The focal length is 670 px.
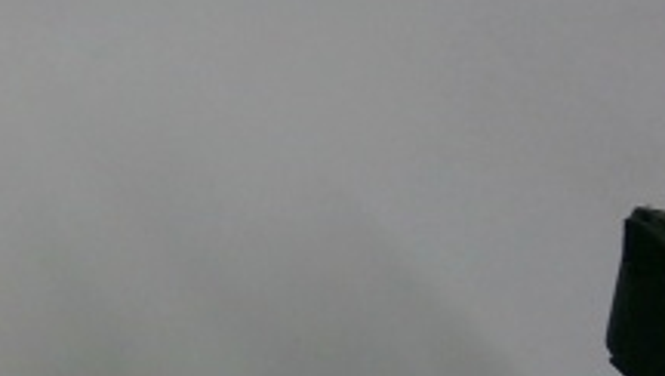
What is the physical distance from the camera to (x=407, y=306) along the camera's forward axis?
0.20 metres

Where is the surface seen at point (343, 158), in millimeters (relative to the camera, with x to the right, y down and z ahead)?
(3, -10, 221)

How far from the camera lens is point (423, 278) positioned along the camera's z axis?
203 millimetres

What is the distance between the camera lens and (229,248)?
0.628 ft

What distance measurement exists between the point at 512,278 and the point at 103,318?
12.1 cm

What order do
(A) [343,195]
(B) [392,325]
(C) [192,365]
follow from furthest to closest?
1. (A) [343,195]
2. (B) [392,325]
3. (C) [192,365]

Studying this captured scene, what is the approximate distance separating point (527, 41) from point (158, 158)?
0.523 feet

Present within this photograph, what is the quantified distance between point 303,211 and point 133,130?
59 mm

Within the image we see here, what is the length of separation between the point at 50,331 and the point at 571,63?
0.717 ft

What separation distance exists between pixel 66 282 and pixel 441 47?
16.6 cm

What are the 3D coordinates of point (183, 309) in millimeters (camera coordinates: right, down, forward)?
(-40, 33, 177)

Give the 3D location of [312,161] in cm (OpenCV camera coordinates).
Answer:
(-0.7, -0.8, 21.7)

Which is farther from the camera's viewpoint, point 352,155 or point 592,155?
point 592,155

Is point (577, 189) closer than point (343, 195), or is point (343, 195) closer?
point (343, 195)

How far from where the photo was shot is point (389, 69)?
251mm

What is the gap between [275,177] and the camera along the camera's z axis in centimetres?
21.0

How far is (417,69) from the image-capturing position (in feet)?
0.84

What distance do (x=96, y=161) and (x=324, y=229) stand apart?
72 millimetres

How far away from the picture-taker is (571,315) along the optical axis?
21.0 cm

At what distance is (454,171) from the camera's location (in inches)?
9.07

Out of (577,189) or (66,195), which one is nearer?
(66,195)

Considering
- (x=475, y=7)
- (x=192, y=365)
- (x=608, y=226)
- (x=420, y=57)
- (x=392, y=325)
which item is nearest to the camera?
(x=192, y=365)

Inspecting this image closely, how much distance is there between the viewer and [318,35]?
0.25m
